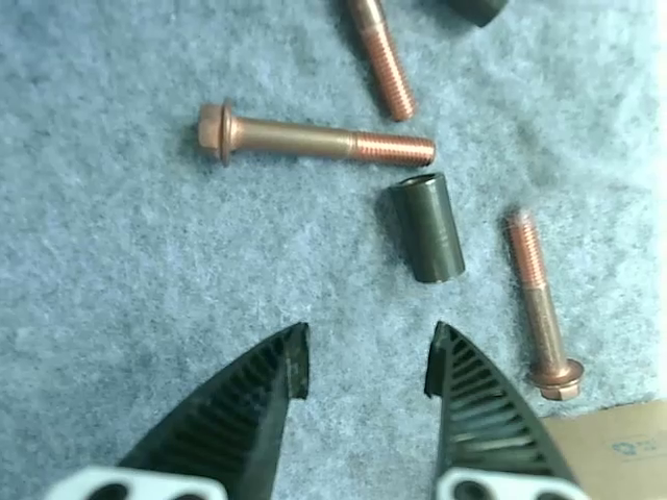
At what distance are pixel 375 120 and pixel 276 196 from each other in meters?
0.041

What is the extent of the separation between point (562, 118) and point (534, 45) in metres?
0.027

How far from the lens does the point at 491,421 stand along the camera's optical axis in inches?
3.56

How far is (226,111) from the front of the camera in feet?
0.443

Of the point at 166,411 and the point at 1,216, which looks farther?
the point at 166,411

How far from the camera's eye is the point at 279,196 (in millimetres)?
156

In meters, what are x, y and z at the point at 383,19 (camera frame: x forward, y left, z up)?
(0.142, -0.011, 0.070)

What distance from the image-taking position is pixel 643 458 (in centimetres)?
16.5

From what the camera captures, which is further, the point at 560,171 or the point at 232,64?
the point at 560,171

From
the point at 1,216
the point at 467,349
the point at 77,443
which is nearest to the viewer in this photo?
the point at 467,349

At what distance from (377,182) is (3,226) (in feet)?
0.389

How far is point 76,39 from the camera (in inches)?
5.38

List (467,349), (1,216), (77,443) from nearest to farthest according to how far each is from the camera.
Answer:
(467,349) → (1,216) → (77,443)

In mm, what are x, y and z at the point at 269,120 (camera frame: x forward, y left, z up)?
(144, 23, 40)

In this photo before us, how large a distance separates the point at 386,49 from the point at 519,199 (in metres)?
0.071

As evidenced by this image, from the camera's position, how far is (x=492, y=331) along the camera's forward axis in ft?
0.591

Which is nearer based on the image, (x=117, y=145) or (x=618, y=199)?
(x=117, y=145)

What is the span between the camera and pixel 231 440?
0.086 metres

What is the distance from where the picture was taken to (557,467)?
0.263ft

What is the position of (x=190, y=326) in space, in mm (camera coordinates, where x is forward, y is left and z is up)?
(161, 53, -26)

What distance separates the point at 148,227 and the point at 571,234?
0.492ft

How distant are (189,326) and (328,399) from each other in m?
0.058

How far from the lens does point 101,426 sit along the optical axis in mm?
165
